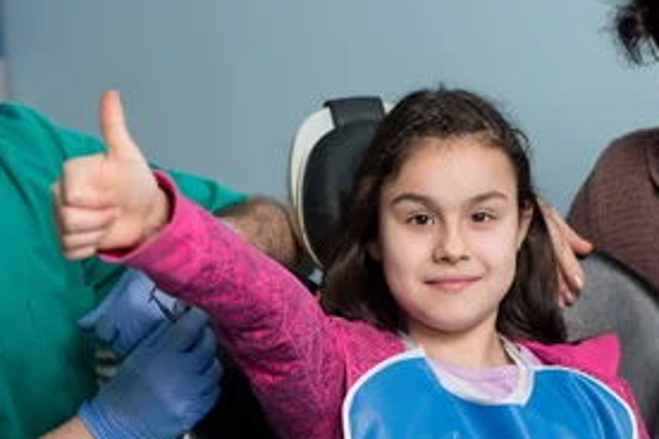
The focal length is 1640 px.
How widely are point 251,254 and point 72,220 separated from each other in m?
0.20

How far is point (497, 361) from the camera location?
1.61 meters

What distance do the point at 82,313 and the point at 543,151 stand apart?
37.3 inches

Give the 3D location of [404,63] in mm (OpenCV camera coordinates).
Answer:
(119, -247, 2615)

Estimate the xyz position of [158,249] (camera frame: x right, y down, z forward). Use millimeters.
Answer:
(-123, 22, 1182)

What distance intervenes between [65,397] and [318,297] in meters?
0.32

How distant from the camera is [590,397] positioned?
61.4 inches

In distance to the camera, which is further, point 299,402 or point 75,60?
point 75,60

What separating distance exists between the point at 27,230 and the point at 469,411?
0.53m

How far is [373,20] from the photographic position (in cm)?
264

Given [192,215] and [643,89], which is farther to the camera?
[643,89]

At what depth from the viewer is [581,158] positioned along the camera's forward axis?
2.44 metres

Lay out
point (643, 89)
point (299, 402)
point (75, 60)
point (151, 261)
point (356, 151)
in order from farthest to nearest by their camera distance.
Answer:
point (75, 60)
point (643, 89)
point (356, 151)
point (299, 402)
point (151, 261)

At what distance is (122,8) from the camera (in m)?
2.96

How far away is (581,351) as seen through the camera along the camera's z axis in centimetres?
162

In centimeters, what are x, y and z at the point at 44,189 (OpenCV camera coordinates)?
(-31, -3, 176)

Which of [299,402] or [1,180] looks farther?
[1,180]

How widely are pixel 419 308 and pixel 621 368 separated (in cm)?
28

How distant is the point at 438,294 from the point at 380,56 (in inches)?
45.9

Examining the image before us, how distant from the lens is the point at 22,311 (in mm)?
1698

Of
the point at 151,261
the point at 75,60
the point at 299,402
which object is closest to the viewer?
the point at 151,261

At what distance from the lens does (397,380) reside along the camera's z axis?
4.84 ft

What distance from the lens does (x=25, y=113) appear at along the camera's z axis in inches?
71.4
